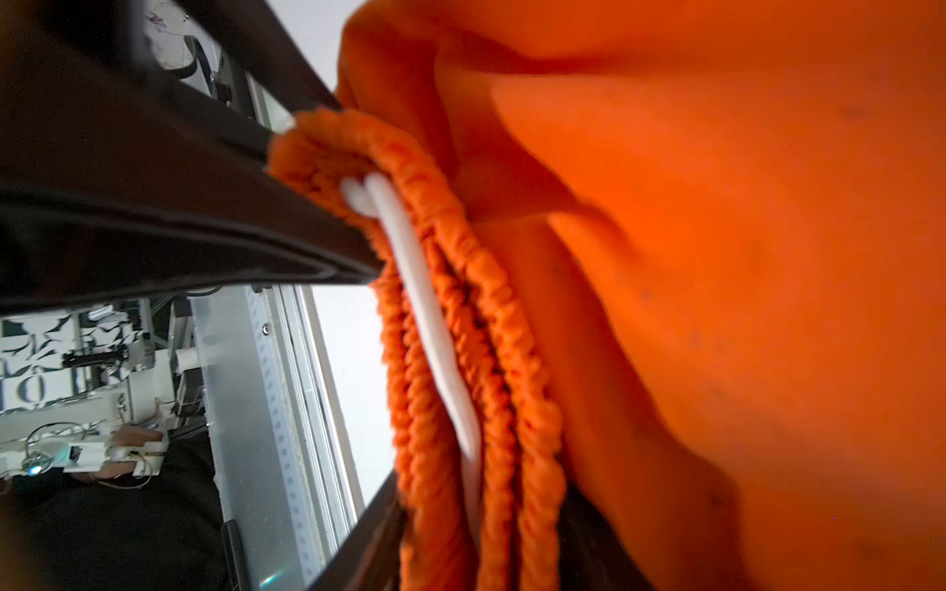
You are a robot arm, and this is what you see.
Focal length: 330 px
Along its own axes, the gripper should go toward the white drawstring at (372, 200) by 2.4cm to the left and 7.2cm up.
Along its own axes, the gripper should go toward the orange cloth at (688, 158) by 3.7cm to the right and 8.2cm up.
Along the tool axis, the white drawstring sits beyond the tool tip by 1.4cm.
